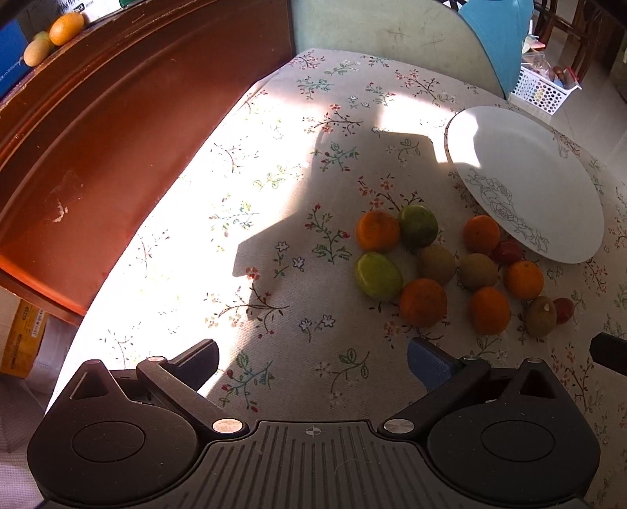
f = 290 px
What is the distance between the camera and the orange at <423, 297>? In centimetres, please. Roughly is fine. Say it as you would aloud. Seventeen centimetres.
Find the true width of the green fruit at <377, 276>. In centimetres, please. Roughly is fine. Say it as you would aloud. Three centimetres.
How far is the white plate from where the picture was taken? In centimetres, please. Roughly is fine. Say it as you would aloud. Twenty-four centimetres.
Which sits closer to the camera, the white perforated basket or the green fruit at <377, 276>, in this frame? The green fruit.
